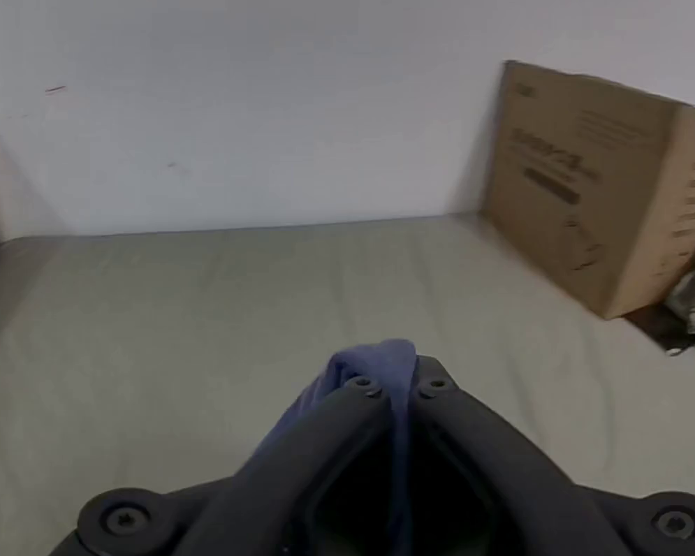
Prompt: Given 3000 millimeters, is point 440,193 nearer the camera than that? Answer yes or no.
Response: Yes.

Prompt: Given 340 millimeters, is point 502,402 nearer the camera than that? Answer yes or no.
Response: No.

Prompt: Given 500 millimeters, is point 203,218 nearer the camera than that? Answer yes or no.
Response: No.

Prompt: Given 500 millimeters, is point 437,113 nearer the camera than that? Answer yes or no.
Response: No.

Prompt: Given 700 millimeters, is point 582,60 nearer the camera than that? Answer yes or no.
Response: No.

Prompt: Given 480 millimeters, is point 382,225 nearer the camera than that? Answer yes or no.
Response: No.

